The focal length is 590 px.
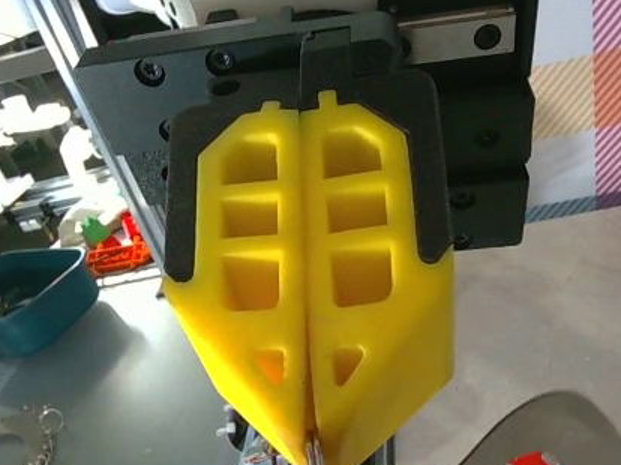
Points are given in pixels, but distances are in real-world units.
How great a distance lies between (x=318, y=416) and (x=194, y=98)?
7.9 cm

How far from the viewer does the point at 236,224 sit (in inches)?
4.25

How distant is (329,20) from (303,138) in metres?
0.032

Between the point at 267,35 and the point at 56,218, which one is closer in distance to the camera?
the point at 267,35

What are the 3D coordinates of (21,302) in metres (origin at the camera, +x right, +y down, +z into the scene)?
(-0.432, 0.105, 0.887)

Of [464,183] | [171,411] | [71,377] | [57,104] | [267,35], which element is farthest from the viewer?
[57,104]

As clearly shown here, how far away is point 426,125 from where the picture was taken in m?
0.108

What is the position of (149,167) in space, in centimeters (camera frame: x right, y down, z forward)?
(-4.0, -1.6, 15.1)

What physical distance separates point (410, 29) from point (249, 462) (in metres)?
0.433

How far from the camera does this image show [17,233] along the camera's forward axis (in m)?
1.252

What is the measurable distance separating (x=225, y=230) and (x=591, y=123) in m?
0.685

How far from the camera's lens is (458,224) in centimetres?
15.6

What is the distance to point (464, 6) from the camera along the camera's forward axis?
0.441ft

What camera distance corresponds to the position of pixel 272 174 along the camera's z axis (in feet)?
0.369

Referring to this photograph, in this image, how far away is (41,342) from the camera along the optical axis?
0.735 m

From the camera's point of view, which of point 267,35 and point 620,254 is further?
point 620,254

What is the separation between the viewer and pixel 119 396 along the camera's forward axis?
0.620m

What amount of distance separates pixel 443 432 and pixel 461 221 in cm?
35.5

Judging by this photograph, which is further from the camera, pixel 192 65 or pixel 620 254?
pixel 620 254

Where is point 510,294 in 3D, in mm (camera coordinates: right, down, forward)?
(204, 63, 589)

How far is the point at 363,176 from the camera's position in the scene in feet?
0.344

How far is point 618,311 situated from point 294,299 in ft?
1.701

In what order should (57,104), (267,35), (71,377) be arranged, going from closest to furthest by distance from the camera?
(267,35) < (71,377) < (57,104)
